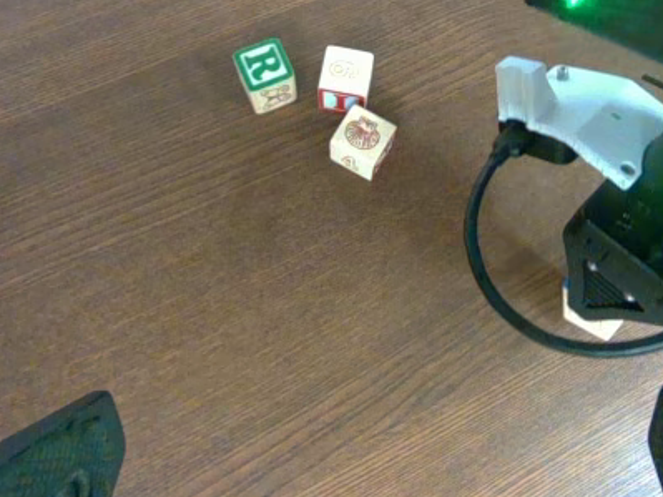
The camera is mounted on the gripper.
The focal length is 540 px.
sideways move needed to align with the pale block at x=361, y=143?
=> Left by 0.017 meters.
How far in the gripper's pointing direction does the pale block at x=361, y=143 lie beyond the fingertips?
1: 0.117 meters
2: 1.005 meters
3: 0.240 meters
4: 0.492 meters
=> 3
